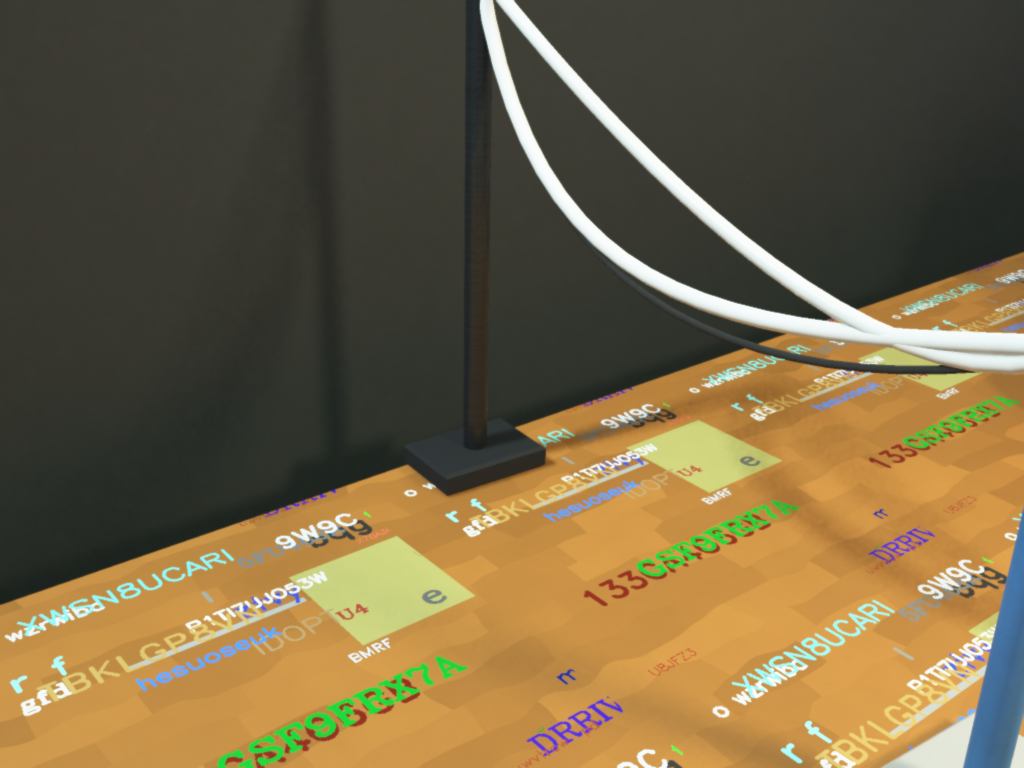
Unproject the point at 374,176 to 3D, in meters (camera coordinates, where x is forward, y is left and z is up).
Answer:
(0.805, 0.094, 0.141)

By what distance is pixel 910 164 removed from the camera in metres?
1.216

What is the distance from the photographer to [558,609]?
61.9 centimetres

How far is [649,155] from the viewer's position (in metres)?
0.553

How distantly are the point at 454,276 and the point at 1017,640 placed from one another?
1.738 feet

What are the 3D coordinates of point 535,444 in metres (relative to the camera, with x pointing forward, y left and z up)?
(0.755, -0.015, -0.039)

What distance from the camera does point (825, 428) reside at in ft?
2.688

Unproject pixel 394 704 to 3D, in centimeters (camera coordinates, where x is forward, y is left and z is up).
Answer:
(54.8, 5.4, -14.8)

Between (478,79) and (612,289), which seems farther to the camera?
(612,289)

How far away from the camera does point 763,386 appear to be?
881 mm

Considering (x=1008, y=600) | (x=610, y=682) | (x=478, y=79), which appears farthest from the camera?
(x=478, y=79)

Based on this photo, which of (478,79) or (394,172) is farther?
(394,172)

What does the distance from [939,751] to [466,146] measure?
1.293 feet

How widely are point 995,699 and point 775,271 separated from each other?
189 millimetres

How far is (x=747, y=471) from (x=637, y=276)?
0.762ft

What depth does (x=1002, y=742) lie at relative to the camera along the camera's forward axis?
454 millimetres

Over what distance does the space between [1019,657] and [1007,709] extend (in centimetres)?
2.4

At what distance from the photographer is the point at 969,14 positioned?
1.191 m

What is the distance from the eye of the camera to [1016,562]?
0.427 metres

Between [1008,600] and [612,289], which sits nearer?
[1008,600]

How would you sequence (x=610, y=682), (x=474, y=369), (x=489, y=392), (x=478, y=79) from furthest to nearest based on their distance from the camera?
1. (x=489, y=392)
2. (x=474, y=369)
3. (x=478, y=79)
4. (x=610, y=682)

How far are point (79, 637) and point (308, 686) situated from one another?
0.406ft

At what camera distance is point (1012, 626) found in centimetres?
43.4
